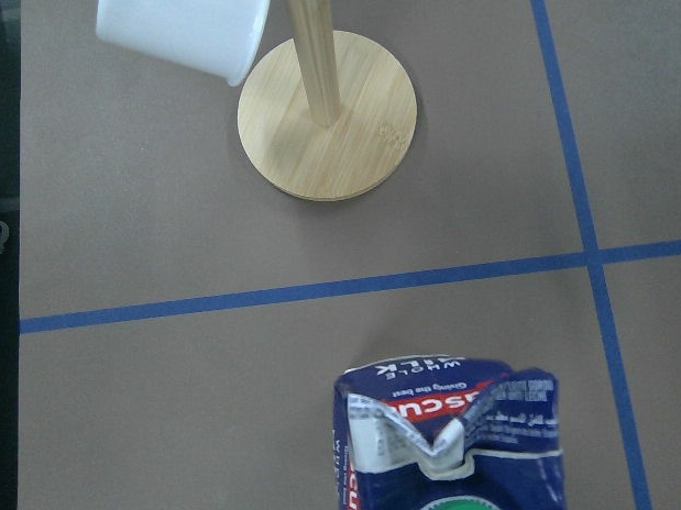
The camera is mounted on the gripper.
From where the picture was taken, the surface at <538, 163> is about 35.8 cm away.
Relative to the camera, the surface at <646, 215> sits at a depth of 34.8 cm.
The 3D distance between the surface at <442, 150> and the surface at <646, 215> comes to 14.5 cm.
